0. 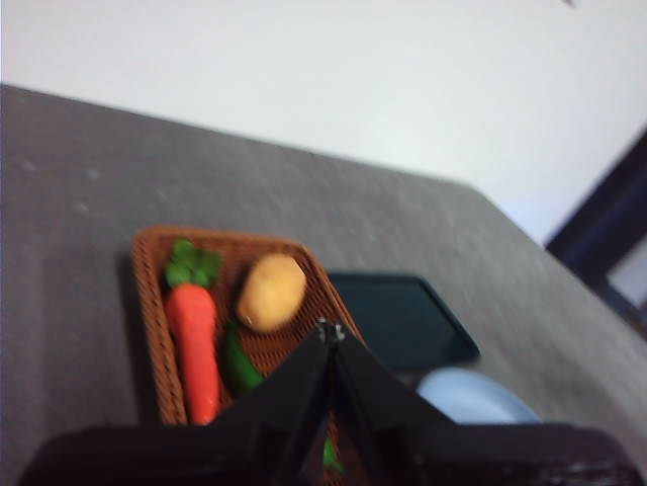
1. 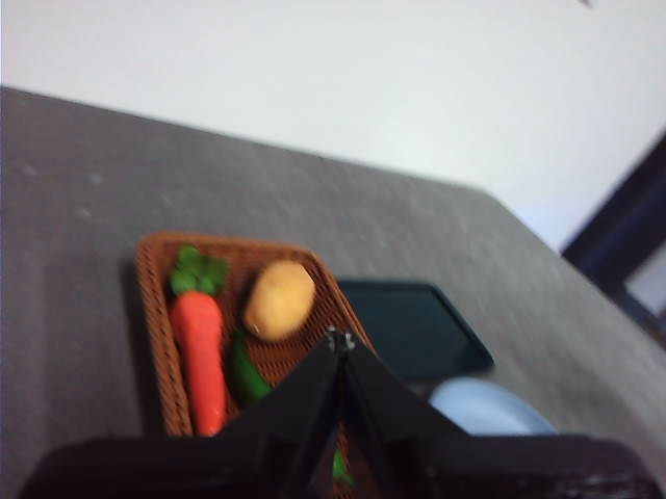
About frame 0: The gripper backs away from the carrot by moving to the right.
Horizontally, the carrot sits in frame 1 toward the left.
